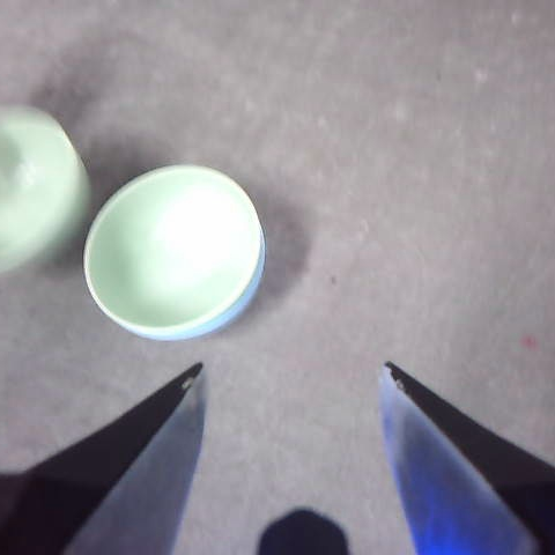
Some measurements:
Current distance from fingertips to the top bowl at pixel (174, 248)?
[A] 14 inches
[B] 29 inches
A
